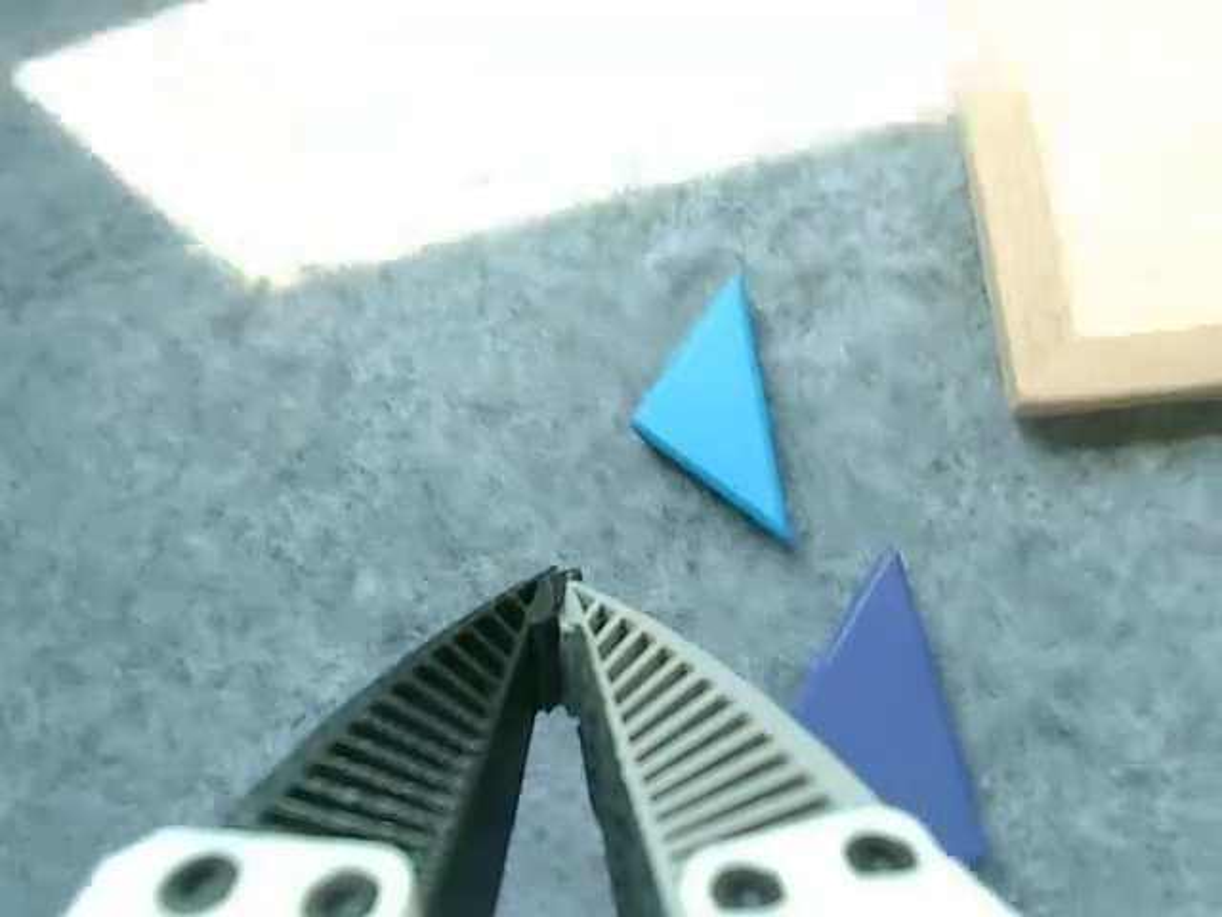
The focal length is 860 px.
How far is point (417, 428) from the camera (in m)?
0.174
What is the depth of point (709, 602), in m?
0.153
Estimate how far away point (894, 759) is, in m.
0.133
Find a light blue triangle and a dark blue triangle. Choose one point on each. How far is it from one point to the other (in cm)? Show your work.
Light blue triangle: pixel (724, 409), depth ≈ 14.9 cm
Dark blue triangle: pixel (888, 713), depth ≈ 13.4 cm
Offset in the image plane ≈ 5.3 cm
Depth offset = 14.9 − 13.4 = 1.5 cm
Straight-line distance = √(offset in the image plane² + depth offset²) = √(5.3² + 1.5²) = 5.5 cm
